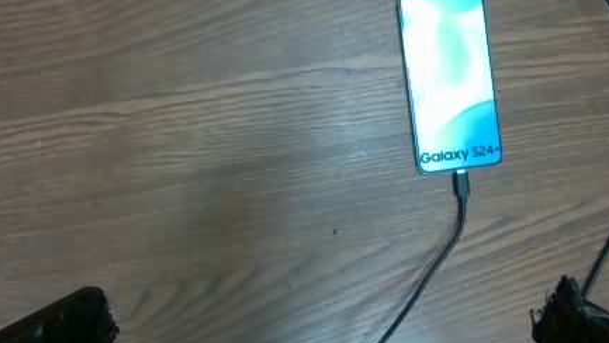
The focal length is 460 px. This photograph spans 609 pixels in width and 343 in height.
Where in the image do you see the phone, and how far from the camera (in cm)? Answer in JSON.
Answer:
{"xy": [449, 78], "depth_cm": 38.7}

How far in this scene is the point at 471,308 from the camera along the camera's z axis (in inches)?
15.87

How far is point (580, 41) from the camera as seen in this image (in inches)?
15.47

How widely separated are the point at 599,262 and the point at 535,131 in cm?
13.3

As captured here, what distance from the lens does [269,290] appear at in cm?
40.2

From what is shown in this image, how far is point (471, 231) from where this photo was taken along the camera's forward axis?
400 mm

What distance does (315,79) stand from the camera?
1.293ft

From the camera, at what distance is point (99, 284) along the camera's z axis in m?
0.402

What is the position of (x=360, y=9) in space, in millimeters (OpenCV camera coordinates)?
(49, -142, 391)

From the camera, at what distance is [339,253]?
401mm

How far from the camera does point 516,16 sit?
0.392m

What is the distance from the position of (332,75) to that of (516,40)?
16.9cm

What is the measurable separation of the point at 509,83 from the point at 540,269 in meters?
0.170

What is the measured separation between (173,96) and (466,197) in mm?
267

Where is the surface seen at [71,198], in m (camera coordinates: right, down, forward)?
(-0.196, 0.023, 0.399)
